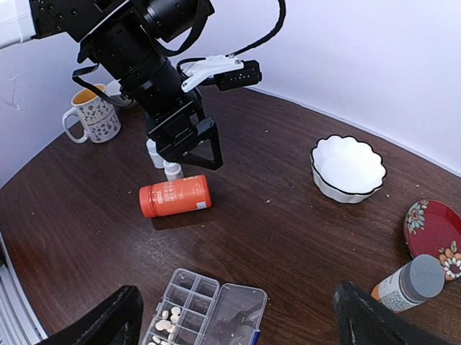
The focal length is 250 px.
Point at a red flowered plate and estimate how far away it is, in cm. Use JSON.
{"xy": [433, 224], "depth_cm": 32.6}
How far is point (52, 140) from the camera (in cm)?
60.4
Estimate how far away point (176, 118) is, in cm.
24.1
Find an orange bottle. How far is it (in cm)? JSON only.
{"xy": [186, 194], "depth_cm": 35.9}
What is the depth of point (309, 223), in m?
0.36
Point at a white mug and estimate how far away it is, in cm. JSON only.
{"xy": [96, 115], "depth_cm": 46.9}
